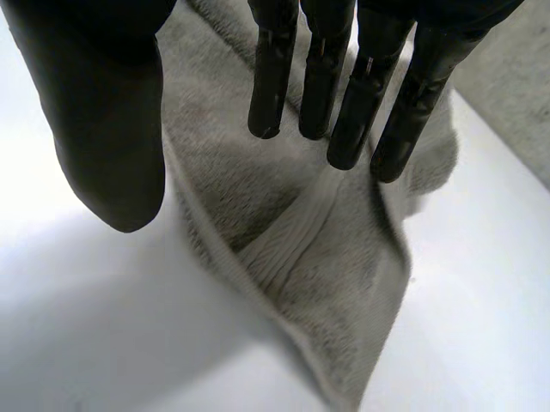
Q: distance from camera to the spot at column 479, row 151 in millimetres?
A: 522 millimeters
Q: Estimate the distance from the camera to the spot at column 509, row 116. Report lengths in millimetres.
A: 608 millimeters
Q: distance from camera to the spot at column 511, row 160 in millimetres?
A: 570 millimeters
